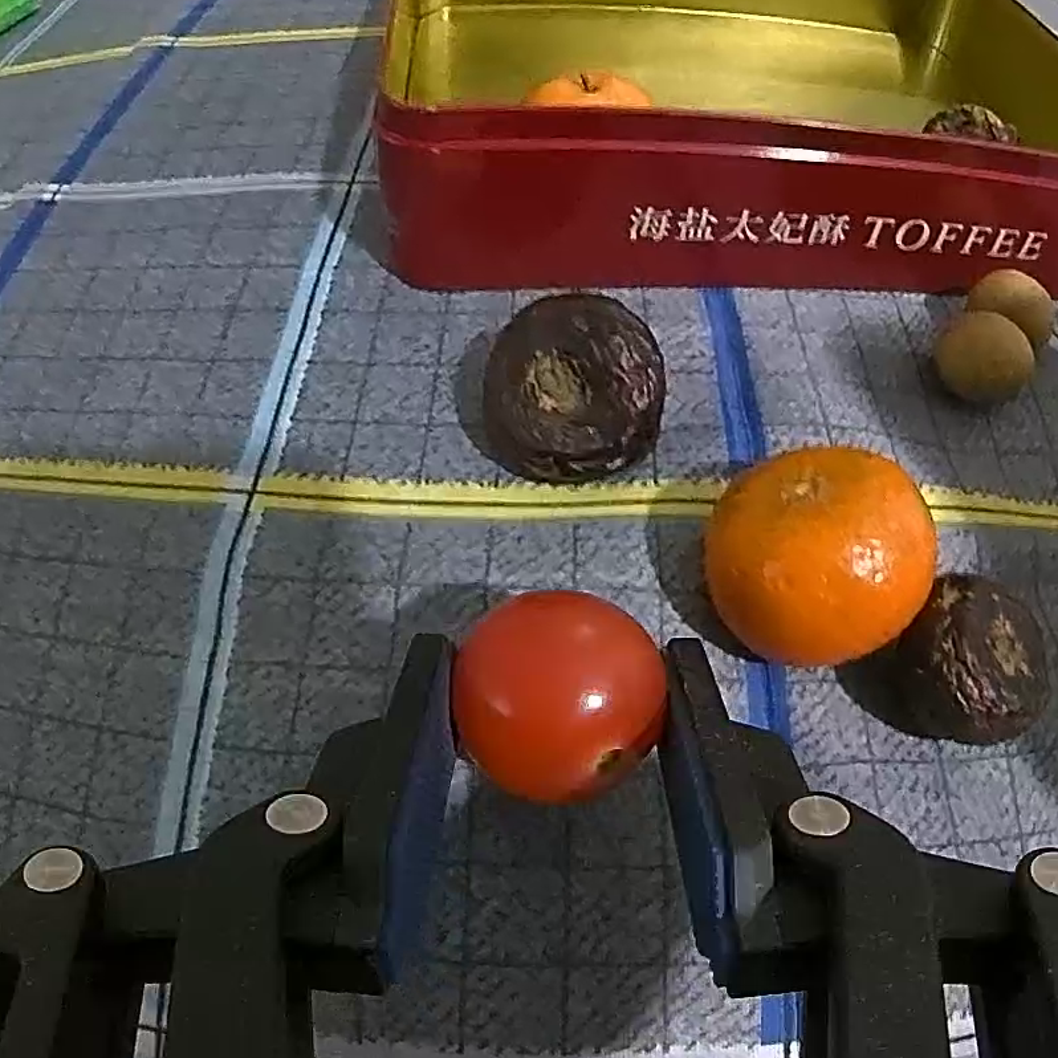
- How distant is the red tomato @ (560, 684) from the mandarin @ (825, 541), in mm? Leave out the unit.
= 51
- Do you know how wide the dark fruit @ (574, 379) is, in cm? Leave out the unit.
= 3.6
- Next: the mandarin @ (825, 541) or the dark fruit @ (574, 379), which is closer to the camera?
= mandarin
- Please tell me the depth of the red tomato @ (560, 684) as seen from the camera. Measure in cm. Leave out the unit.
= 10.3
